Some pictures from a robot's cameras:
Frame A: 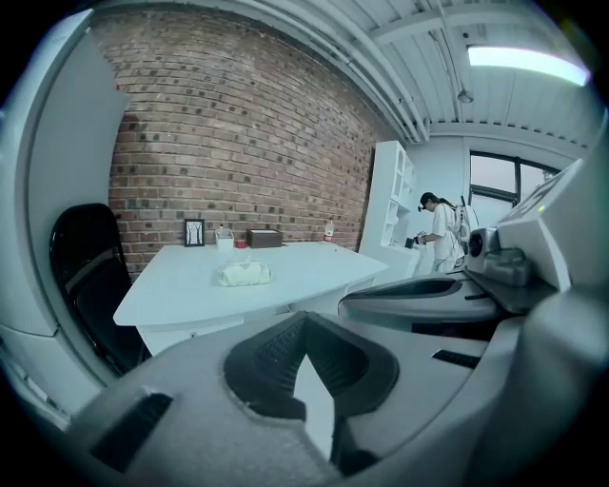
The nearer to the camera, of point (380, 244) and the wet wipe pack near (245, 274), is the wet wipe pack near (245, 274).
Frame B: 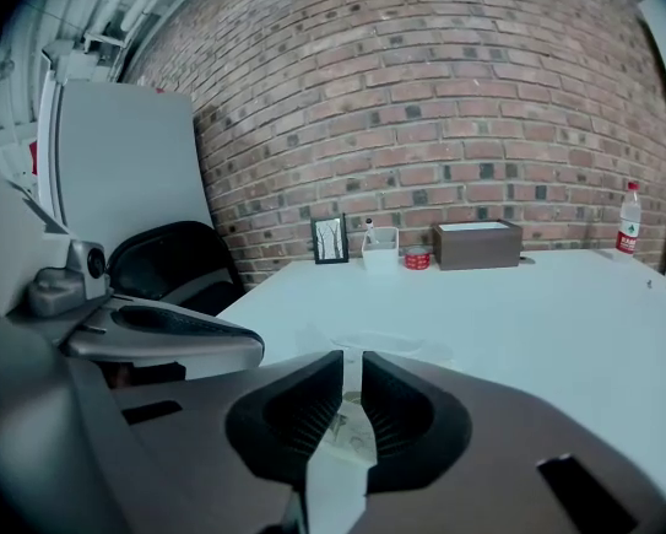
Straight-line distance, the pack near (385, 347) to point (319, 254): 397 mm.
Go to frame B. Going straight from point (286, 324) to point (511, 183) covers 646 mm.
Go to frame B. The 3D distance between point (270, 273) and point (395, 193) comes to 558 mm.
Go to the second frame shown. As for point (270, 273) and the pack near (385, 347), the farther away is point (270, 273).
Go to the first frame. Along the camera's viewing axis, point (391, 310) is 70 mm out.
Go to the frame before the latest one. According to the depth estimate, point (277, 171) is 883 mm from the camera.
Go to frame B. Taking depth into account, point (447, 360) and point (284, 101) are 747 mm apart.
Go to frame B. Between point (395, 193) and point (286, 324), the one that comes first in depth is point (286, 324).
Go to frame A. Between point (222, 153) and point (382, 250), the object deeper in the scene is point (382, 250).
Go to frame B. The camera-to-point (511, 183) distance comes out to 338 mm.
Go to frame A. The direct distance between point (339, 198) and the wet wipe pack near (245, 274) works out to 1129 mm.
